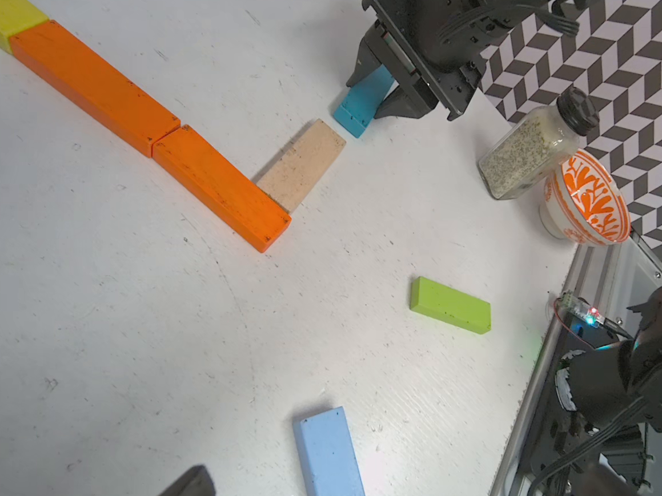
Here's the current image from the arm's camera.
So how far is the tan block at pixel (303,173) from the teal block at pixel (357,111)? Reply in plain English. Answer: As the crow flies, the tan block at pixel (303,173) to the teal block at pixel (357,111) is 9.0 cm.
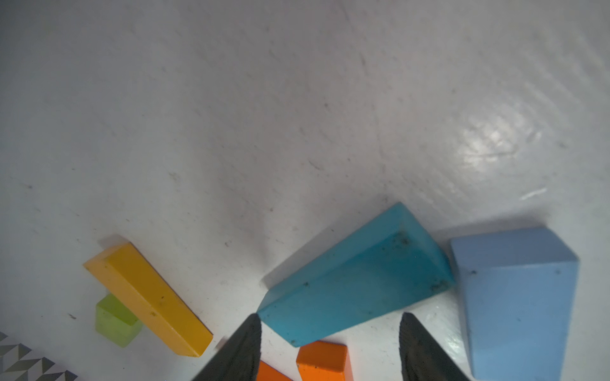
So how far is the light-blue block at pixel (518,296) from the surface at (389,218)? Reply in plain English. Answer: As the crow flies, the light-blue block at pixel (518,296) to the surface at (389,218) is 4.4 cm.
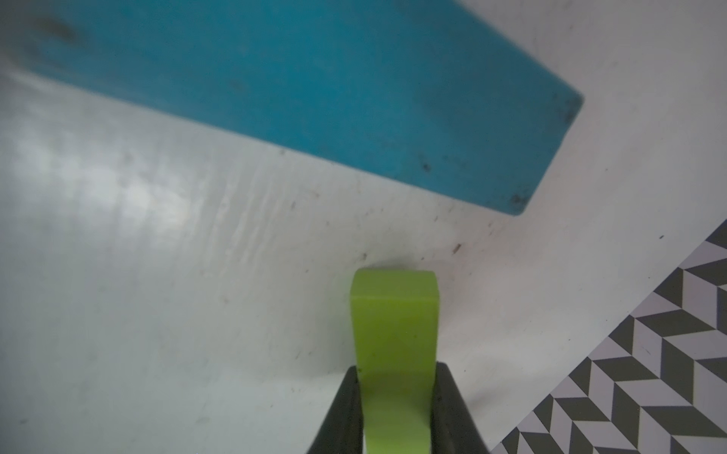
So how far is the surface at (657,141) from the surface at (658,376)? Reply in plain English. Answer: As the crow flies, the surface at (657,141) to the surface at (658,376) is 22.0 cm.
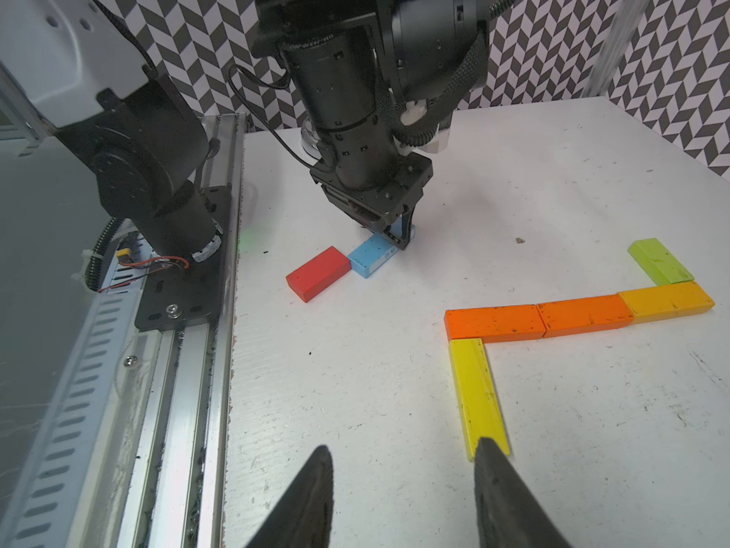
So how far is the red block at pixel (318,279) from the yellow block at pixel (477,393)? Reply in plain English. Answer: As the crow flies, the red block at pixel (318,279) to the yellow block at pixel (477,393) is 17.6 cm.
